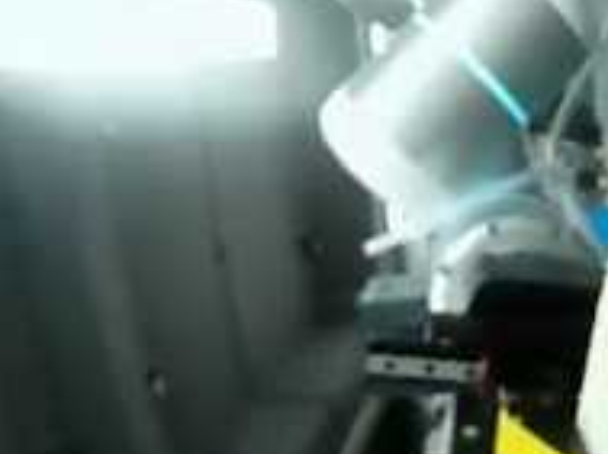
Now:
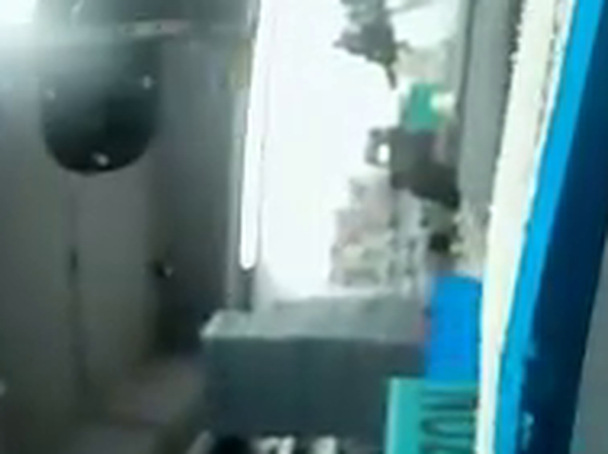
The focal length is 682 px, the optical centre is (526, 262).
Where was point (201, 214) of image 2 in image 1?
[341, 187]
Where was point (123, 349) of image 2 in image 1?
[280, 328]
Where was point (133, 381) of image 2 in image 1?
[294, 358]
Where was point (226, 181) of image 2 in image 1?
hidden
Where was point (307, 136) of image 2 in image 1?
hidden
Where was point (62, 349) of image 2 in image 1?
[220, 338]
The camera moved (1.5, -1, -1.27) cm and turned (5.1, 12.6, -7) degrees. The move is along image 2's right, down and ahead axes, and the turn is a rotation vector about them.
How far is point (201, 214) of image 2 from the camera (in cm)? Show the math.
Match in image 1: (341, 187)
Lens distortion: too large to triangulate
Depth by eye ≈ 524.6 cm
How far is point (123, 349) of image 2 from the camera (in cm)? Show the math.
Match in image 1: (280, 328)
Lens distortion: too large to triangulate
Depth by eye ≈ 460.0 cm
